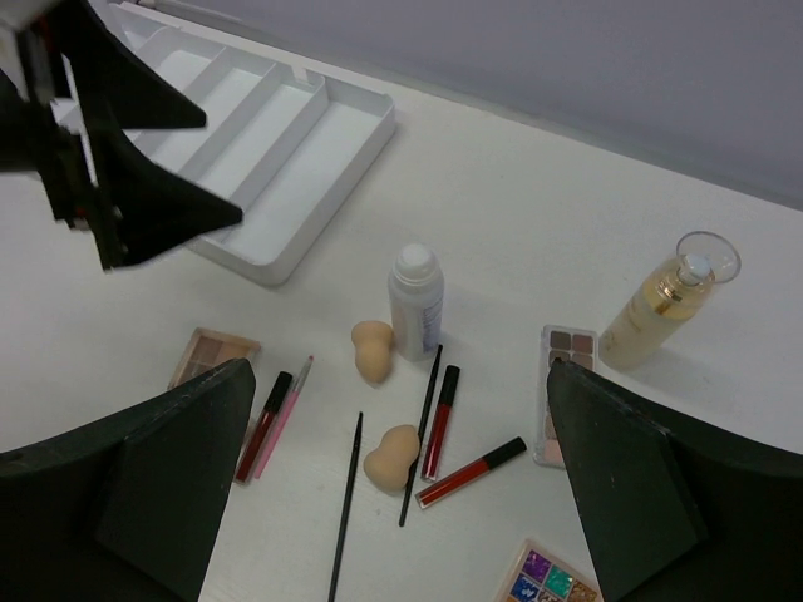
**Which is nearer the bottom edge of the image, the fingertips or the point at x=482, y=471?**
the point at x=482, y=471

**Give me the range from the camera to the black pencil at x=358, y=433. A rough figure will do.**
43 cm

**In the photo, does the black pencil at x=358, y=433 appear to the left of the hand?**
yes

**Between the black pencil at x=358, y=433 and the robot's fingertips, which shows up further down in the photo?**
the black pencil at x=358, y=433

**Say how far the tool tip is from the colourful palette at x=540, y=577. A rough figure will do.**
32 cm

